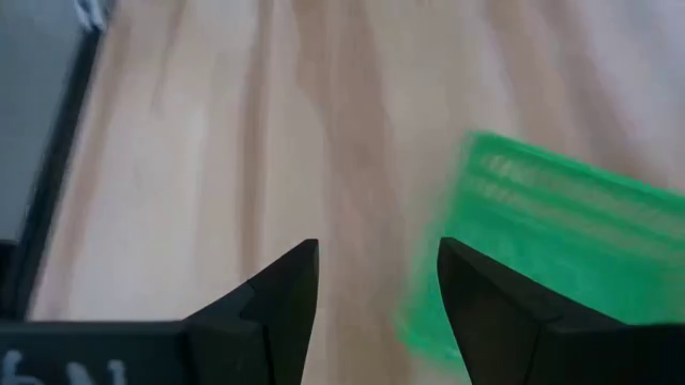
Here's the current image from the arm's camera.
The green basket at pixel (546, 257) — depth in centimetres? Around 22.4 centimetres.
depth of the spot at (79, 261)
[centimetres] Around 24.0 centimetres.
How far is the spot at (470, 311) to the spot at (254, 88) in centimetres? Around 26.2 centimetres.
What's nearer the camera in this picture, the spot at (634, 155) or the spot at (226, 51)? The spot at (634, 155).
